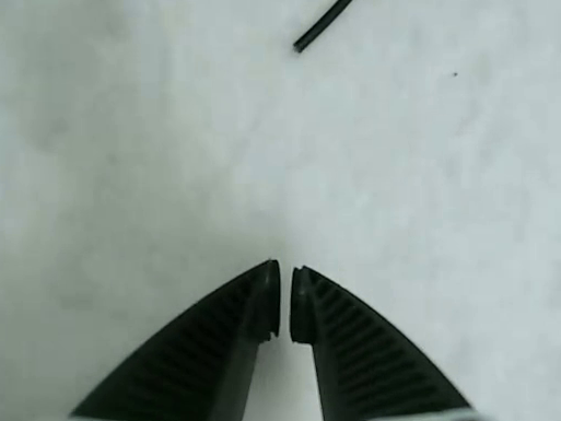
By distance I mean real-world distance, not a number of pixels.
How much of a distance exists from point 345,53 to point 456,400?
97 mm

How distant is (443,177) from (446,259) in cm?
2.2

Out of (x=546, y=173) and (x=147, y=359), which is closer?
(x=147, y=359)

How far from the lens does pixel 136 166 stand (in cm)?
14.6

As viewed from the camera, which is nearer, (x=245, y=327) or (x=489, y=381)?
(x=245, y=327)

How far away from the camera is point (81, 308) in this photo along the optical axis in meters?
0.143

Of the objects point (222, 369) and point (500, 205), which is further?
point (500, 205)

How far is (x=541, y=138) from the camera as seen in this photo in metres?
0.134

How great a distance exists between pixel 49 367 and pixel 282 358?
66 mm

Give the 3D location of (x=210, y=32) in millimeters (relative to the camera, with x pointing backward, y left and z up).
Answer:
(-148, 21, 53)

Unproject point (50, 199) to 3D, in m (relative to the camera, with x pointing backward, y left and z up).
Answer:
(-0.147, 0.067, 0.003)

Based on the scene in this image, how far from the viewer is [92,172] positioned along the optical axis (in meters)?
0.147

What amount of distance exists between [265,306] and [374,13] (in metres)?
0.089

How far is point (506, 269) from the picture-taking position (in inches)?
5.15

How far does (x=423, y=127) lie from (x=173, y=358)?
3.52 inches

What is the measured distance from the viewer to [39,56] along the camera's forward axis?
0.500 ft

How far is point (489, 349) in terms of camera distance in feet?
0.424

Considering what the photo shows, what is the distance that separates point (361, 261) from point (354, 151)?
3.1 cm

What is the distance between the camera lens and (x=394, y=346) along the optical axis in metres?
0.101

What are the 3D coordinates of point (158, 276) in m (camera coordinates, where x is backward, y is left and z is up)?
(-0.142, 0.035, -0.019)

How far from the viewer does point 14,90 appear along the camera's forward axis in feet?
0.498
